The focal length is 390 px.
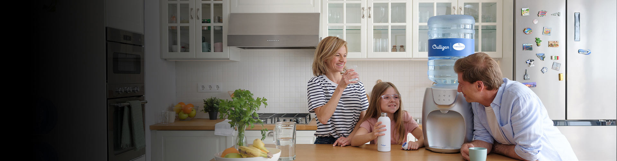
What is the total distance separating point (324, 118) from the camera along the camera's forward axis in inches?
62.2

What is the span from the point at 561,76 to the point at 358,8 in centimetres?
147

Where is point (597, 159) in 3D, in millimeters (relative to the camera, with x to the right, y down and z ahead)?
(1987, 545, 2658)

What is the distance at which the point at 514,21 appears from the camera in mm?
2713

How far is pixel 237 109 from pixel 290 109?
2.17 m

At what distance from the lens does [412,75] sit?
3.18 m

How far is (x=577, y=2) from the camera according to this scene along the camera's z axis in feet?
8.61

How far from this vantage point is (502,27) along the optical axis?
286 cm

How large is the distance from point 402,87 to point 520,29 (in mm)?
955

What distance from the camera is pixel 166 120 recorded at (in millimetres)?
2928

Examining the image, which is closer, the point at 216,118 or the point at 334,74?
the point at 334,74

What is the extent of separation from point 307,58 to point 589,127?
81.5 inches

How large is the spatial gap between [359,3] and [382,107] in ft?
4.95

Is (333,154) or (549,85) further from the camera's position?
(549,85)

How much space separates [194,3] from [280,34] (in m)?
0.72

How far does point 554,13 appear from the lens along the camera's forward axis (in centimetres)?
264

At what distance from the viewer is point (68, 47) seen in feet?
5.06

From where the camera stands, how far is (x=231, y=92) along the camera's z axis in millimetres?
3203

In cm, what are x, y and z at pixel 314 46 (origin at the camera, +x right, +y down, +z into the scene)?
(5, -25, 286)

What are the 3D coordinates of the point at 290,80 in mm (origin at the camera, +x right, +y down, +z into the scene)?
(-152, -4, 3234)

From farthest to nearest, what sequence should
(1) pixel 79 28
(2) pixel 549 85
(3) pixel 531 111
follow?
(2) pixel 549 85, (1) pixel 79 28, (3) pixel 531 111

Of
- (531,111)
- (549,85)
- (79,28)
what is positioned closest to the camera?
(531,111)

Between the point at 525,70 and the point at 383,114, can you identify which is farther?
the point at 525,70
